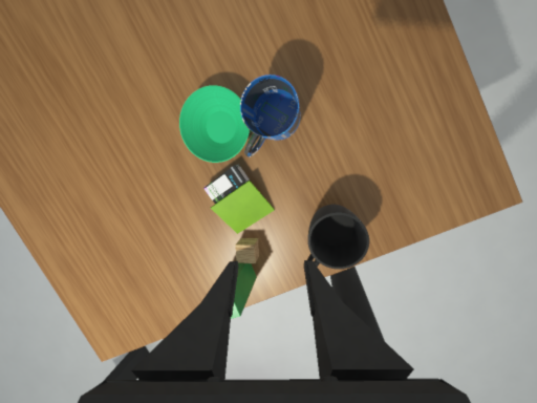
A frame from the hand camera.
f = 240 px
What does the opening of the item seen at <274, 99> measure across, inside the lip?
7.9 cm

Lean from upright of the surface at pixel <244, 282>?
0 degrees

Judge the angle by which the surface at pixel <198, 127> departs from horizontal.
44 degrees

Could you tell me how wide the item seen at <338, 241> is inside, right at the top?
8.5 cm

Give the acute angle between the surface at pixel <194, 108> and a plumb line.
42 degrees

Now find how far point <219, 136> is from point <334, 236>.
28.3 cm

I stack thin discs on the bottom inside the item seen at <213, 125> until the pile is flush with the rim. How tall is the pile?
3.5 cm

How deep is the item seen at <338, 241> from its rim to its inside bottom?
8.1 cm

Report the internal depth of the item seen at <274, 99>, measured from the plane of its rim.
9.5 cm

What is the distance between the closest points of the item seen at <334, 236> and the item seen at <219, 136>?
16.9 cm

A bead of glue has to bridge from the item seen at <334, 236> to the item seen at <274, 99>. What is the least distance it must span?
13.6 cm

